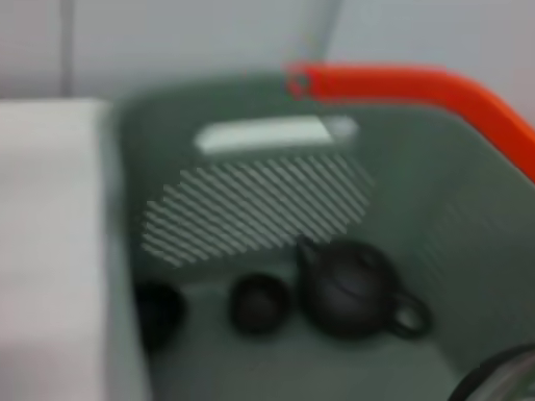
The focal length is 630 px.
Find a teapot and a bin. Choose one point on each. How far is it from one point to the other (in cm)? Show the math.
Teapot: at (355, 293), depth ≈ 44.8 cm
Bin: at (258, 214), depth ≈ 45.1 cm
Difference across the image ≈ 8.9 cm
Depth difference = 45.1 − 44.8 = 0.3 cm
Distance = √(difference across the image² + depth difference²) = √(8.9² + 0.3²) = 8.9 cm
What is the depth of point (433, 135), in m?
0.437
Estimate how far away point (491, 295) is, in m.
0.419
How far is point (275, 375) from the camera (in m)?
0.430
